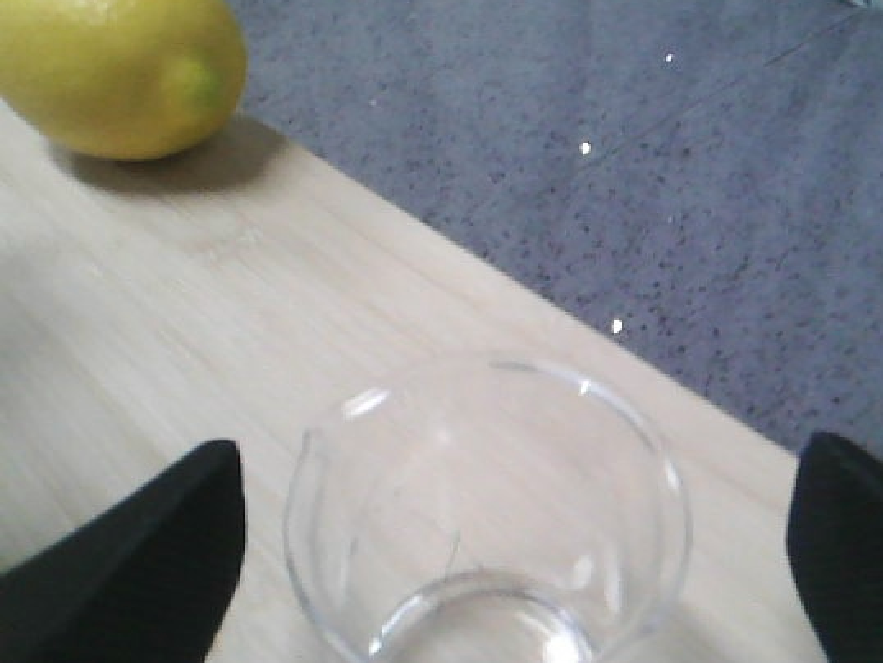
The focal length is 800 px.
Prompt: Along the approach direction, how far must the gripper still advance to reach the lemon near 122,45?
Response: Close to 12.9 cm.

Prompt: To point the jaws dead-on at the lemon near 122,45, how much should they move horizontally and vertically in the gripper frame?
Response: Go 10.9 cm left and 5.2 cm up.

